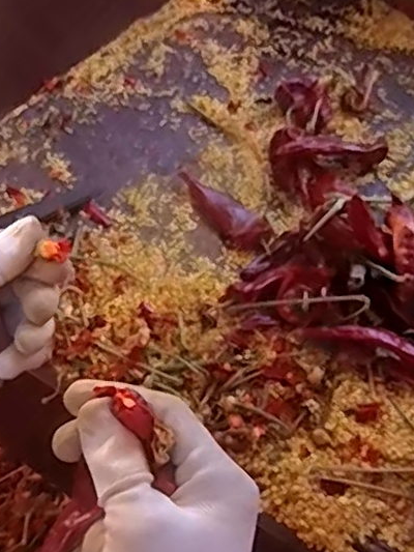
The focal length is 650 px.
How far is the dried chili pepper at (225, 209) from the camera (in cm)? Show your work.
Endpoints: (180, 177), (273, 234)
Actual span ≈ 9.3 cm
Span in pixels = sqrt((273 - 180)^2 + (234 - 177)^2) = 109 px
Depth = focal length * actual span / span in pixels = 650 * 9.3 / 109 = 55.5 cm
